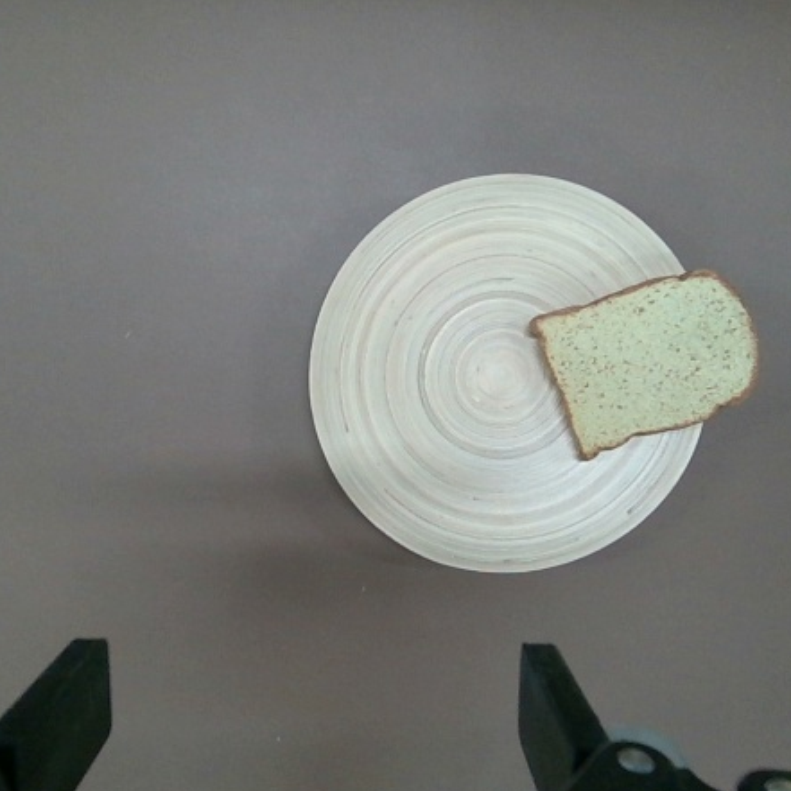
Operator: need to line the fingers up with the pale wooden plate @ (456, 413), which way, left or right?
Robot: right
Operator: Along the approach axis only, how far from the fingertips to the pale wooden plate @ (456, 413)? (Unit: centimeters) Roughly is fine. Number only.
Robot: 39
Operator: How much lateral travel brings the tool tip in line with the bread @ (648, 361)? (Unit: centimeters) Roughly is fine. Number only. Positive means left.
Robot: -22
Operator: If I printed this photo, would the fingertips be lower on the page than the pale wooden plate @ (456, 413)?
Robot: yes
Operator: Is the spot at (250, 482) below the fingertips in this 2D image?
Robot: no
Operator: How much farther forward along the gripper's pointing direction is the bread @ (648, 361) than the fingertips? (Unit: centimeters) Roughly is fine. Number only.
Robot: 35
